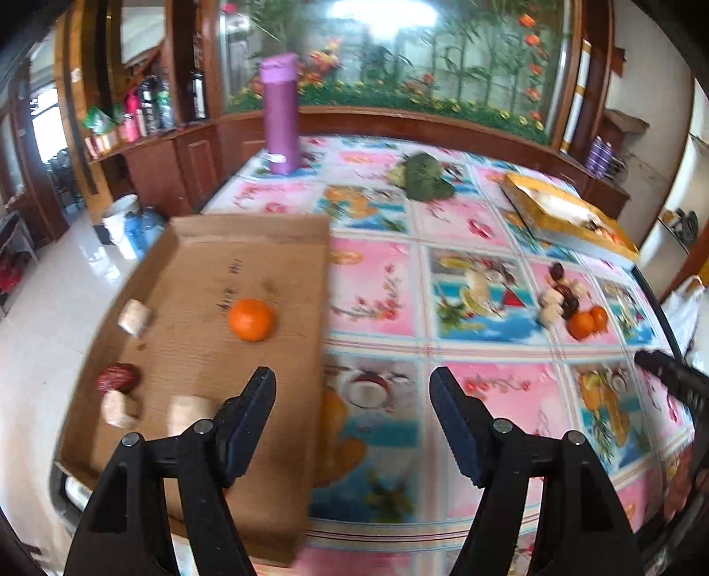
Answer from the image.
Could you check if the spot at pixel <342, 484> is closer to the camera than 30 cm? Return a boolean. true
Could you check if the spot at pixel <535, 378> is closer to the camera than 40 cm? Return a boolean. true
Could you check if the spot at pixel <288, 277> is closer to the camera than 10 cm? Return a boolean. false
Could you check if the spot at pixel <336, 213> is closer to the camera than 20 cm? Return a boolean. false
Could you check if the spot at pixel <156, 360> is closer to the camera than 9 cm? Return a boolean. false
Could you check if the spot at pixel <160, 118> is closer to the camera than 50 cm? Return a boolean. false
